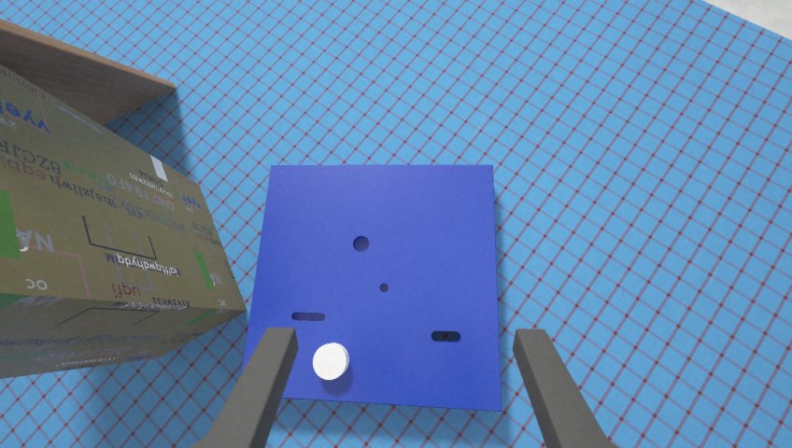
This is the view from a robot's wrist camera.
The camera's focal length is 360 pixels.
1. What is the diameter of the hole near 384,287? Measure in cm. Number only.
0.5
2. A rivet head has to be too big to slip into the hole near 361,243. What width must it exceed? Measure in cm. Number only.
0.9
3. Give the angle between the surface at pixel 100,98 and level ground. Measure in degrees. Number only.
58
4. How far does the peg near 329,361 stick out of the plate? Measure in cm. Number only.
0.7
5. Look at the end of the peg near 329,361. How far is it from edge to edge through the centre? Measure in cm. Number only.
1.7
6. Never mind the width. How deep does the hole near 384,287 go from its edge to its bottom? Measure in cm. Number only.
0.4
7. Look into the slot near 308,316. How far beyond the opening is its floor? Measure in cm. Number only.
0.4
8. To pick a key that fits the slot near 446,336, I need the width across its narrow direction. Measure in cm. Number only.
0.5
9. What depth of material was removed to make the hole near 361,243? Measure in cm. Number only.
0.6
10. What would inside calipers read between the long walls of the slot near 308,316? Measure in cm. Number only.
0.4
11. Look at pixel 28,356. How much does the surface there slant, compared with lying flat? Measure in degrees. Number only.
90
